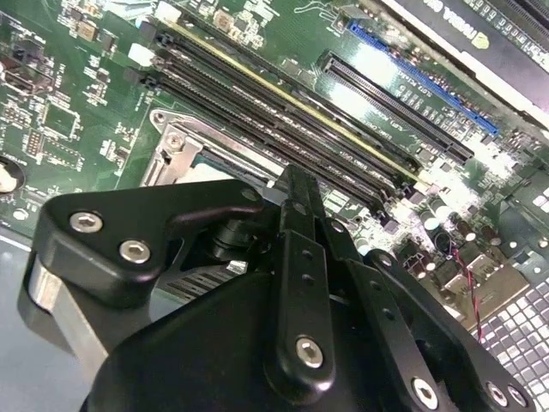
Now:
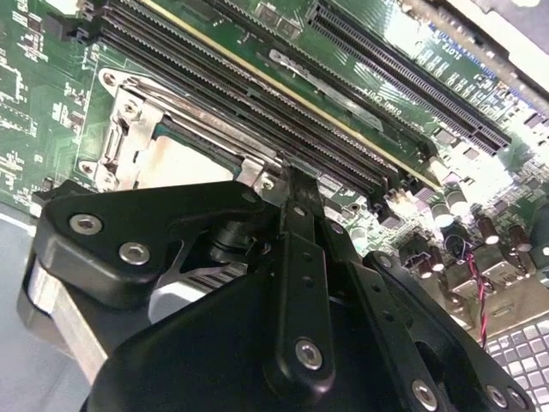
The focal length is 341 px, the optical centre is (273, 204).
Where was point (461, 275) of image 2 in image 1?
[449, 275]
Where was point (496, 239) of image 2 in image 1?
[473, 236]
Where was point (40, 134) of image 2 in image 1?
[85, 168]
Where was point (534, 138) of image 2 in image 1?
[489, 153]
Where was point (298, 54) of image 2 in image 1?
[313, 95]
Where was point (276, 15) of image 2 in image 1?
[298, 67]
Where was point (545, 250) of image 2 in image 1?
[511, 244]
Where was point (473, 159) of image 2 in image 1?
[448, 171]
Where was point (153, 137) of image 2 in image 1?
[192, 166]
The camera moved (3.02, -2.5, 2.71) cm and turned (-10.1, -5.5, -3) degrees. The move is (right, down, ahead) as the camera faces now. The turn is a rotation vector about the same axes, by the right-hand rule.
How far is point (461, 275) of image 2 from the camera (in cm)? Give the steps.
Match in image 1: (449, 275)
Lens distortion: small
Corrected for the turn = (449, 275) rotated by (10.1, 5.5, 3) degrees = (485, 226)
Parallax in y = 226 − 275 = -49 px
Pixels from centre = 226 − 204 = 22 px
Depth = (focal length × move down − pixels from centre × move ahead) / parallax = (341 × (-2.5) − 22 × 2.71) / (-49) = (-852.5 − 59.62) / (-49) = -912.12 / (-49) = 18.6 cm
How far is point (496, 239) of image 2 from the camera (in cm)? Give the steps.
Match in image 1: (473, 236)
Lens distortion: small
Corrected for the turn = (473, 236) rotated by (10.1, 5.5, 3) degrees = (518, 188)
Parallax in y = 188 − 239 = -51 px
Pixels from centre = 188 − 204 = -16 px
Depth = (focal length × move down − pixels from centre × move ahead) / parallax = (341 × (-2.5) − (-16) × 2.71) / (-51) = (-852.5 − (-43.36)) / (-51) = -809.14 / (-51) = 15.9 cm
